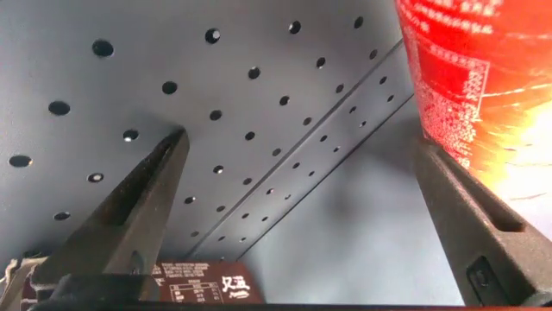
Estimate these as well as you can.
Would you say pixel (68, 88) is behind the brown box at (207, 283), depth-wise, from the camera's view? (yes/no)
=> No
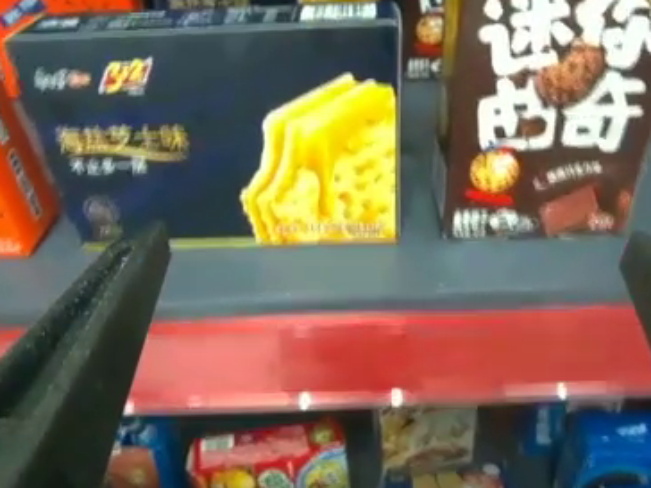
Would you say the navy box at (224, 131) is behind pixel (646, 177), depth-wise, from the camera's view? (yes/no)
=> No
